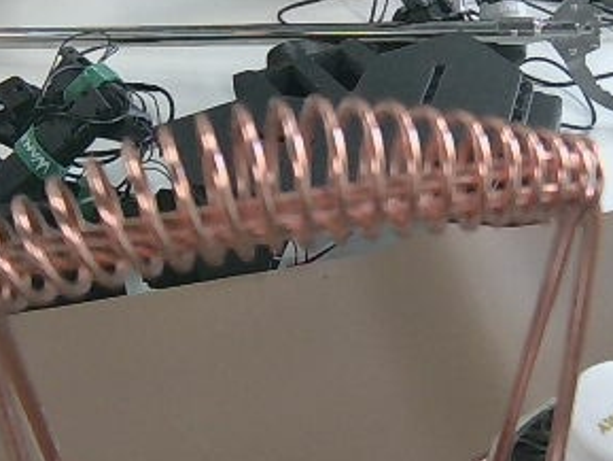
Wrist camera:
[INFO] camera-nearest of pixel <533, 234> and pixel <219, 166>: Pixel <219, 166>
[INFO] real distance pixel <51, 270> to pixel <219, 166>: 3cm
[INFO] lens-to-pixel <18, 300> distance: 14cm
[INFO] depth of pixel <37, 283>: 14cm
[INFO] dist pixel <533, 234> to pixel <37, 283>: 48cm
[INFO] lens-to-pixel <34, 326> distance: 54cm
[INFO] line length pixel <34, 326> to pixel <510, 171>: 44cm
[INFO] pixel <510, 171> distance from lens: 14cm
